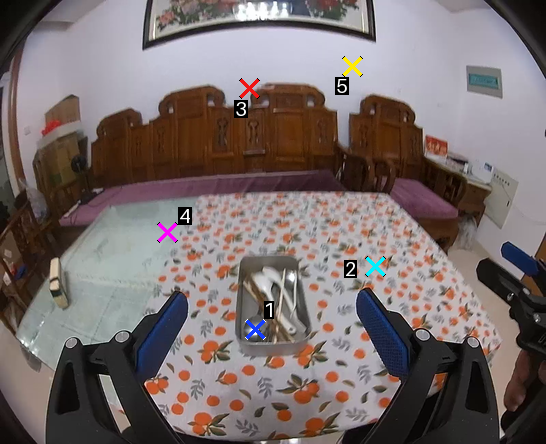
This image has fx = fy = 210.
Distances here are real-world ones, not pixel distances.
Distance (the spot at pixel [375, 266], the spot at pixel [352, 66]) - 1.49 m
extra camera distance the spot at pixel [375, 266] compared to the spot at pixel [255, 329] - 0.14 m
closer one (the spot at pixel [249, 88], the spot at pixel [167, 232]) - The spot at pixel [167, 232]
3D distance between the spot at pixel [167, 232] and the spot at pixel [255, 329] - 0.46 m
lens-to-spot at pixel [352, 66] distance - 1.11 m
